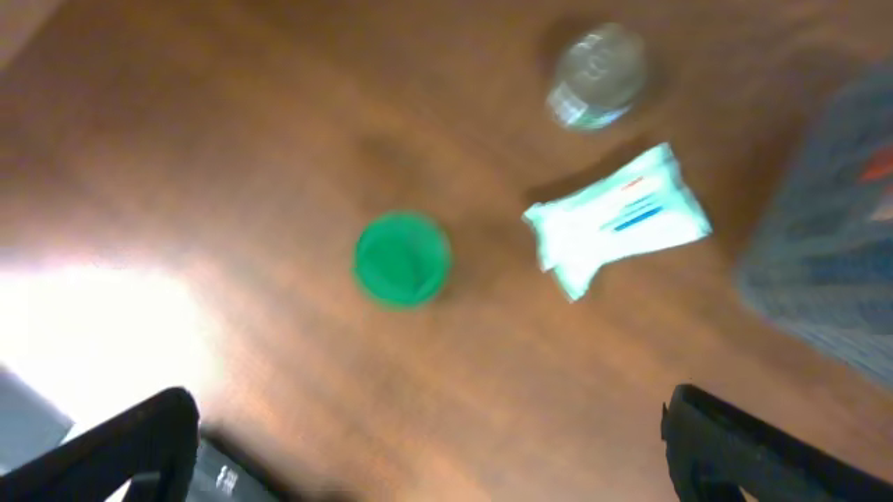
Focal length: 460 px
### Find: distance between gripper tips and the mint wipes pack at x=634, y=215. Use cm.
31.5 cm.

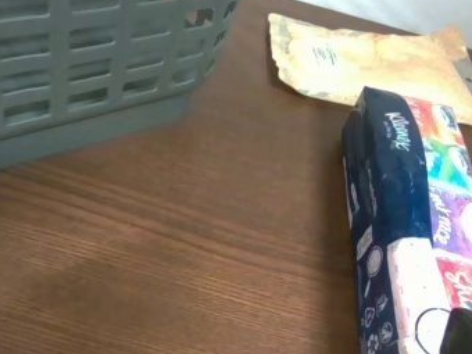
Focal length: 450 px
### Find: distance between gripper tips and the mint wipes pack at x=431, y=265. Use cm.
17.6 cm.

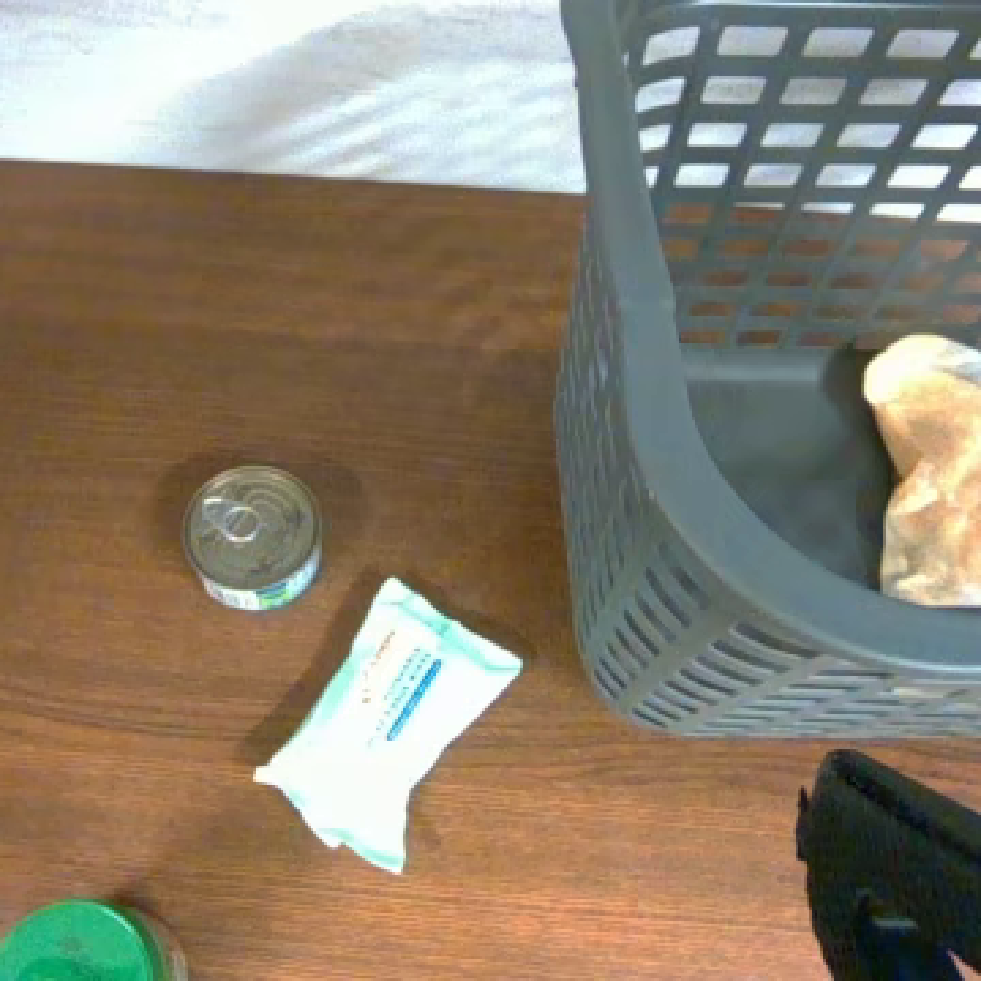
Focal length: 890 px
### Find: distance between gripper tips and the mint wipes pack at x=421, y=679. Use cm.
35.9 cm.

